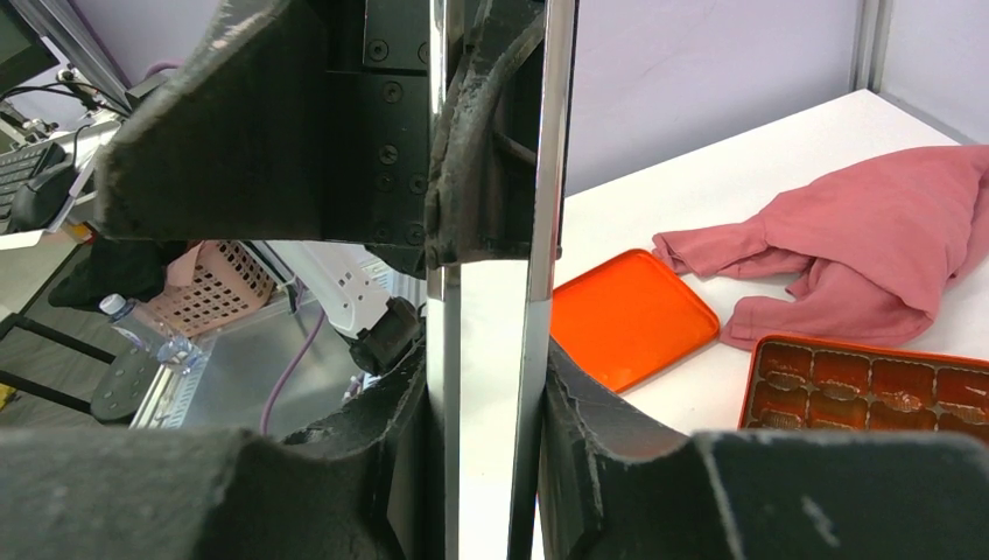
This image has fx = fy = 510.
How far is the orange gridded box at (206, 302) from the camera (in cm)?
98.0
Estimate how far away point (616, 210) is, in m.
0.776
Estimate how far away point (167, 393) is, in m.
0.876
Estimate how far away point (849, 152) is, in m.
0.682
